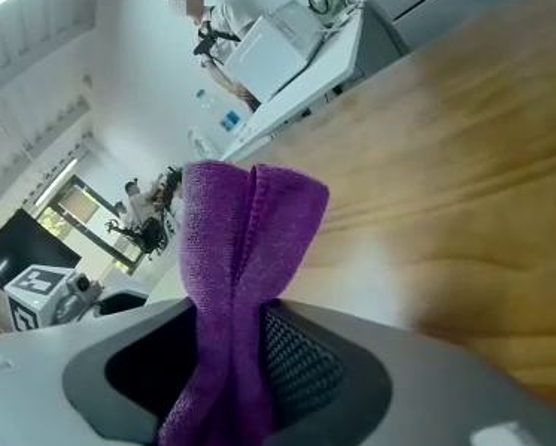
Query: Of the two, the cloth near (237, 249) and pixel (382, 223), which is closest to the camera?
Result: The cloth near (237, 249)
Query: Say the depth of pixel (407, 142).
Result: About 22.0 centimeters
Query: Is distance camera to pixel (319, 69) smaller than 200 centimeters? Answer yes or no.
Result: Yes
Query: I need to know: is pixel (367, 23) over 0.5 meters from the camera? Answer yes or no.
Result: Yes
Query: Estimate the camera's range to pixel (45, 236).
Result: About 130.4 centimeters
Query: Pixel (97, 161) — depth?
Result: About 362.7 centimeters
